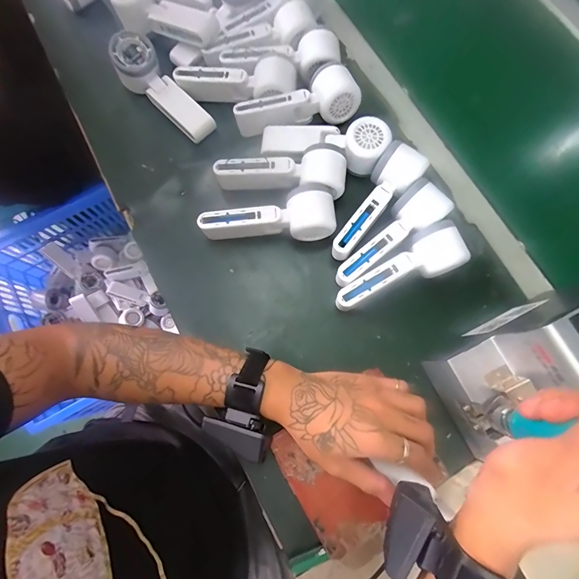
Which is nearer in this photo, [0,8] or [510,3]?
[0,8]

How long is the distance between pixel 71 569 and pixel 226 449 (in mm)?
319

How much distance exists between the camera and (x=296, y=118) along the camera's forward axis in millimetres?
450

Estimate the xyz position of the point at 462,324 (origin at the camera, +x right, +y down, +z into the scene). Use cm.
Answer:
(21.8, 4.4, 41.4)

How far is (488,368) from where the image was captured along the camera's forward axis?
1.062ft

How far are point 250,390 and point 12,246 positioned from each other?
31.60 inches

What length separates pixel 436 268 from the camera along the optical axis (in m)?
0.390

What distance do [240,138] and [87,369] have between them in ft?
1.155

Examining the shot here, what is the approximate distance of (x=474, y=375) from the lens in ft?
1.069

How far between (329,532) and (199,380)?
197 millimetres

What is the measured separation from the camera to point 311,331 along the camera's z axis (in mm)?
413

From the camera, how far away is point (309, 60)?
17.62 inches

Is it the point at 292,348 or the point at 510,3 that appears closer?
the point at 292,348

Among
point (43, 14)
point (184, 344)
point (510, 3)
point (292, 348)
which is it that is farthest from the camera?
point (510, 3)

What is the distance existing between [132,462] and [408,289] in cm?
37.1

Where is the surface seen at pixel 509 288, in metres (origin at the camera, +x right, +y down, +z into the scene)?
(0.281, -0.001, 0.422)

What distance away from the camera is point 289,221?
0.404 m

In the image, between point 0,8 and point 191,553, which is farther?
point 0,8

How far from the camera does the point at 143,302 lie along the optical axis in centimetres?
88.5

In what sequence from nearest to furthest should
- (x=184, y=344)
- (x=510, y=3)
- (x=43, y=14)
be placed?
(x=184, y=344), (x=43, y=14), (x=510, y=3)

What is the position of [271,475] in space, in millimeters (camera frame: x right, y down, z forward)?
(-20, 209, 372)

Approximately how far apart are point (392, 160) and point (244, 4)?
1.013ft

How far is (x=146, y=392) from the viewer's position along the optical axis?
330 mm
